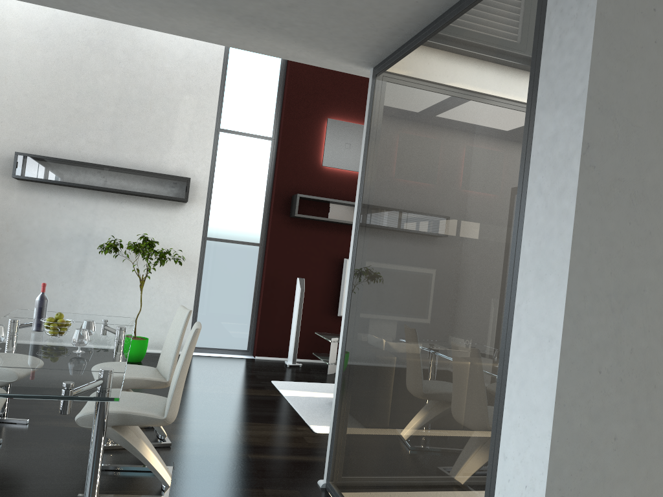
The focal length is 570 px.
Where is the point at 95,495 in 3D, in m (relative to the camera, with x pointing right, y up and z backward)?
(-1.23, -1.28, -2.99)

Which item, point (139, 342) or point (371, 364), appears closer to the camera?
point (371, 364)

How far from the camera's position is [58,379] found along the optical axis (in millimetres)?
2676

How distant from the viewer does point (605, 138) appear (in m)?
1.80

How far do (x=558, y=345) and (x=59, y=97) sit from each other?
23.0 ft

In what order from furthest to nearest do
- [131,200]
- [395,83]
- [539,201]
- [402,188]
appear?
[131,200], [395,83], [402,188], [539,201]

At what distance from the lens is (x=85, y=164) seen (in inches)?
271

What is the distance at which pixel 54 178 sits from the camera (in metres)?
6.79

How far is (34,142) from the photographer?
6988 mm

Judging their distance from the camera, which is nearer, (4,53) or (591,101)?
(591,101)

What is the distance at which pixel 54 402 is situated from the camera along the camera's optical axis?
480cm

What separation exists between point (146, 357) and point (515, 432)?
5.94 metres

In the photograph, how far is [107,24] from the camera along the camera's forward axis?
7223 mm

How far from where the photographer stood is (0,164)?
6.88 meters

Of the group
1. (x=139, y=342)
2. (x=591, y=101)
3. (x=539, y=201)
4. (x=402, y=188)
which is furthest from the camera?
(x=139, y=342)

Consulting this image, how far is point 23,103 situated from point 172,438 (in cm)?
488

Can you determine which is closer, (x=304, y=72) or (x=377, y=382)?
(x=377, y=382)

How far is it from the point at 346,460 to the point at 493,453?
1.51 meters

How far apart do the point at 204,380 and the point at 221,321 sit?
69.9 inches

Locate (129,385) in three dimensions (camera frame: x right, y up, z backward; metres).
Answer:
(-1.38, -0.94, -3.92)

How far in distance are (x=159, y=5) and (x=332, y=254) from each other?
5.31 m

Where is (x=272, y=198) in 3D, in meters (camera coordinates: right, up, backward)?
(-0.81, 0.70, -7.96)

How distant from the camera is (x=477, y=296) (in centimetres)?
224
